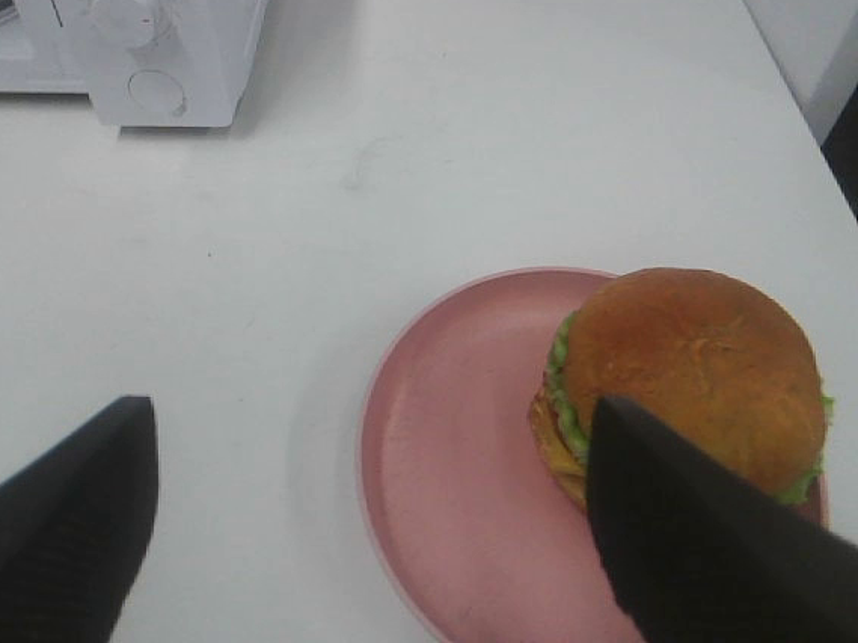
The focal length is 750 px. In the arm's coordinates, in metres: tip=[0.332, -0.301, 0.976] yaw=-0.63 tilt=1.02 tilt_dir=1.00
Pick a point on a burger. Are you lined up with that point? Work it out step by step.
Burger: at (691, 376)
Spot straight below the gripper: below the picture
Offset right in the picture ≈ 0.109 m
Offset up in the picture ≈ 0.086 m
Picture right, in the arm's axes = (cos(yaw), sin(yaw)) = (cos(-0.63), sin(-0.63)) = (0.808, -0.589)
Picture up, in the arm's axes = (-sin(yaw), cos(yaw)) = (0.589, 0.808)
Move = offset right · picture right + offset up · picture up = 0.109 · (0.808, -0.589) + 0.086 · (0.589, 0.808) = (0.139, 0.005) m
Target = tip + move = (0.332, -0.301) + (0.139, 0.005) = (0.471, -0.296) m
Distance to move = √(0.139² + 0.005²) = 0.139 m
Lined up (within 0.02 m)? 0.139 ≥ 0.02, so no
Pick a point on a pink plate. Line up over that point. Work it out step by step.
Pink plate: at (459, 464)
Spot straight below the gripper: below the picture
Offset right in the picture ≈ 0.025 m
Offset up in the picture ≈ 0.091 m
Picture right, in the arm's axes = (cos(yaw), sin(yaw)) = (cos(-0.63), sin(-0.63)) = (0.808, -0.589)
Picture up, in the arm's axes = (-sin(yaw), cos(yaw)) = (0.589, 0.808)
Move = offset right · picture right + offset up · picture up = 0.025 · (0.808, -0.589) + 0.091 · (0.589, 0.808) = (0.074, 0.059) m
Target = tip + move = (0.332, -0.301) + (0.074, 0.059) = (0.406, -0.242) m
Distance to move = √(0.074² + 0.059²) = 0.095 m
Lined up to begin with (within 0.02 m)? 0.095 ≥ 0.02, so no
